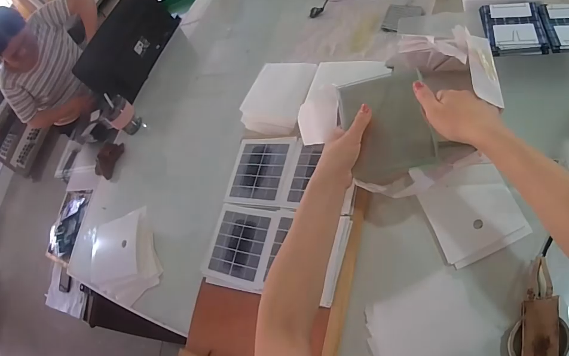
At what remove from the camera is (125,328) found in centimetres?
102.0

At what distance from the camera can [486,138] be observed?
338 millimetres

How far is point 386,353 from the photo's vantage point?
1.538 feet

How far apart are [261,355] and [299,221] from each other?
6.75 inches

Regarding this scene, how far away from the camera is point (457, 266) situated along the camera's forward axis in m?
0.49

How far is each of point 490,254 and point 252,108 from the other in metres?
0.53

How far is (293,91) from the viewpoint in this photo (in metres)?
0.72

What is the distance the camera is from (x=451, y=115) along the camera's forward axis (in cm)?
37.9

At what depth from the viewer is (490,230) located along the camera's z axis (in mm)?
474

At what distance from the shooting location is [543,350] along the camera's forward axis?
0.35 m

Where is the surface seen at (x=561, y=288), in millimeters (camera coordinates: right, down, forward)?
(361, 163, 375)

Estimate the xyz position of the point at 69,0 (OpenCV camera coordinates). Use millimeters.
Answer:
(-947, -678, 1205)

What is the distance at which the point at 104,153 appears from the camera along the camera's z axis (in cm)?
102.1

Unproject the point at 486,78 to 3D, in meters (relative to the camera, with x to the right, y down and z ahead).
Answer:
(0.255, -0.126, 0.404)
